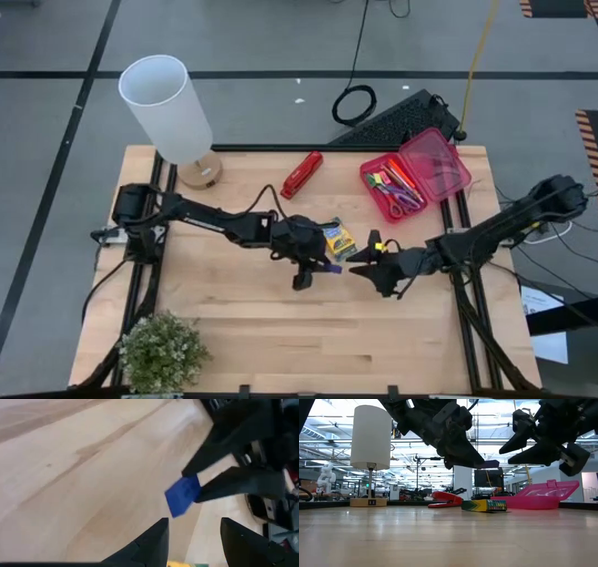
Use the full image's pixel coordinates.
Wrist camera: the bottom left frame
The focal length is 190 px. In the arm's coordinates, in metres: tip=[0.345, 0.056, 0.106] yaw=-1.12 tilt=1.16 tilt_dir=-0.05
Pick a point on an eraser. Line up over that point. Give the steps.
Eraser: pixel (183, 496)
Spot straight below the gripper: (96, 556)
Error right in the picture ≈ 0.004 m
Error up in the picture ≈ 0.027 m
Picture right, in the arm's axes = (cos(yaw), sin(yaw)) = (cos(-1.12), sin(-1.12)) = (0.436, -0.900)
Picture up, in the arm's axes = (-sin(yaw), cos(yaw)) = (0.900, 0.436)
Move = error right × picture right + error up × picture up = 0.004 × (0.436, -0.900) + 0.027 × (0.900, 0.436) = (0.026, 0.008) m
New position = tip + move = (0.345, 0.056) + (0.026, 0.008) = (0.371, 0.064) m
Distance to move = √(0.026² + 0.008²) = 0.027 m
Already lined up (within 0.02 m)? 0.027 ≥ 0.02, so no
